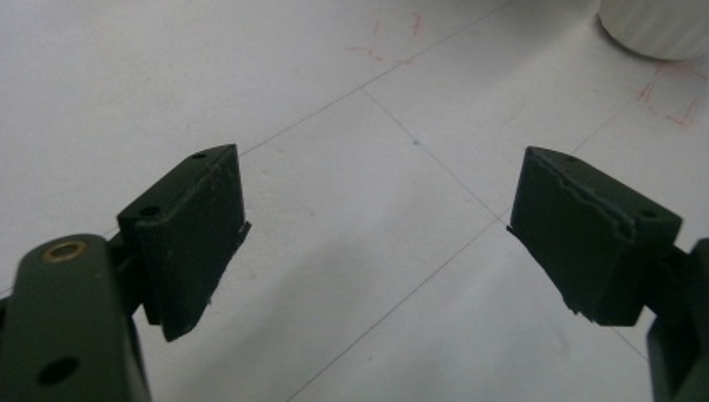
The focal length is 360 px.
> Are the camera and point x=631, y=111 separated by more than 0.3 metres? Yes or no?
no
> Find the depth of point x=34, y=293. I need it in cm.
5.8 centimetres
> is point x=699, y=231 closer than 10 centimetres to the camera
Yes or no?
no
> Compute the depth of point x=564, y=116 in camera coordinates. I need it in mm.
183 millimetres
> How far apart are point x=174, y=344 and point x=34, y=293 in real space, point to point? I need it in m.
0.076 metres
